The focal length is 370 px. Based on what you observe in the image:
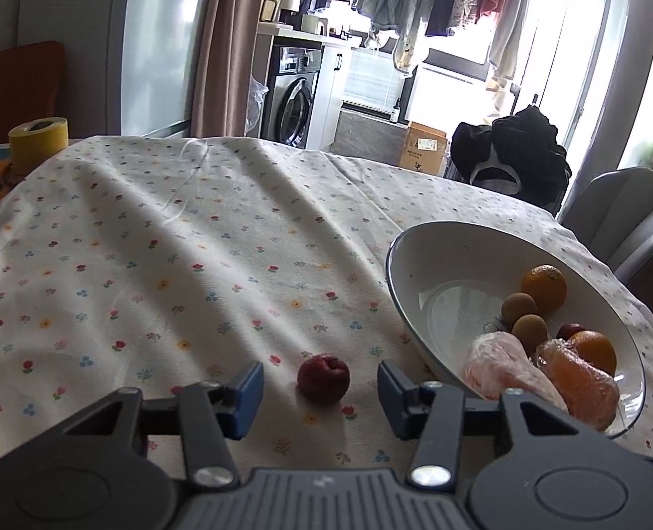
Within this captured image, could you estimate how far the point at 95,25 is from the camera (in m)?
0.639

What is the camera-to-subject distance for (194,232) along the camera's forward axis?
270 mm

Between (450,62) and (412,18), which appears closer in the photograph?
(412,18)

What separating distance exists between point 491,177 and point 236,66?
92.9 centimetres

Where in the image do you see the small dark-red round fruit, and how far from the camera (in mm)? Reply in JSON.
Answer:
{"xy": [324, 377], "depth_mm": 167}

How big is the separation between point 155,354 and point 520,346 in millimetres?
204

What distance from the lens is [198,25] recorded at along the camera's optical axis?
35.68 inches

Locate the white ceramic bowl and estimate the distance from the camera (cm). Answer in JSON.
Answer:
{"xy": [427, 266], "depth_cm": 26.0}

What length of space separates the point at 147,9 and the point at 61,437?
1001 millimetres

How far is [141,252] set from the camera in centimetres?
23.3

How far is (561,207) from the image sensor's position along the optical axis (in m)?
1.132

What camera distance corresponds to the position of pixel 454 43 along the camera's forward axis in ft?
6.944

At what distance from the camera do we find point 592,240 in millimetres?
923

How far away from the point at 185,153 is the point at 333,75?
6.874ft

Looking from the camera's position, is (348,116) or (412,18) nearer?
(412,18)

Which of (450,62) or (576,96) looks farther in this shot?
(450,62)

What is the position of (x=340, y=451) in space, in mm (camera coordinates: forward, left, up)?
(151, -7, -83)

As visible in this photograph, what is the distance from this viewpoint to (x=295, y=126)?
1.904 metres

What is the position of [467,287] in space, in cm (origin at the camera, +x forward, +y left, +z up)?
(27.0, -10.8, -1.7)
